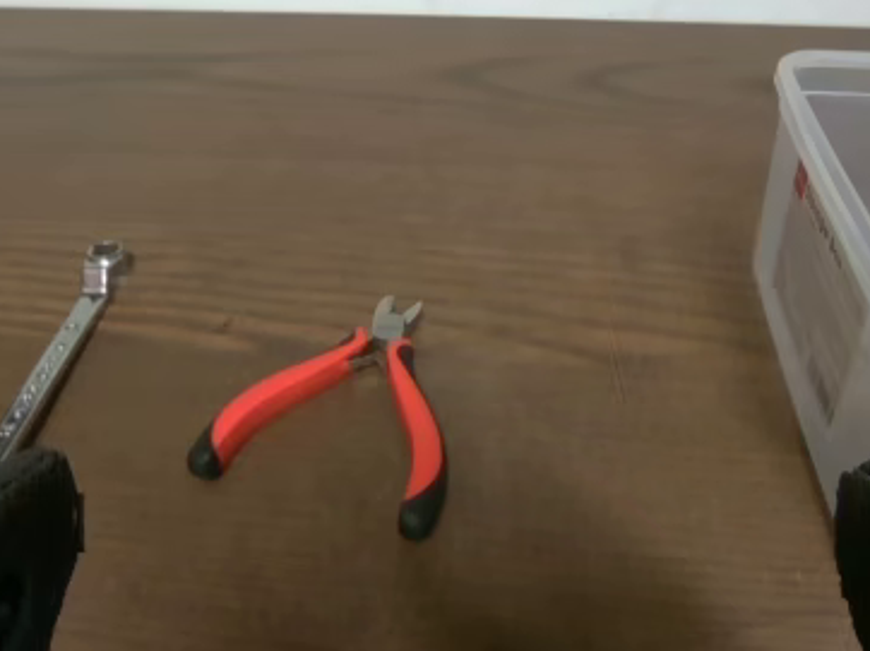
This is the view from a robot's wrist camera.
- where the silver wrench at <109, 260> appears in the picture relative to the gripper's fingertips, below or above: above
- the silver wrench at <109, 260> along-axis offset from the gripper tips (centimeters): 23
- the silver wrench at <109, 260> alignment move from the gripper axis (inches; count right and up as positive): (-6, -4)
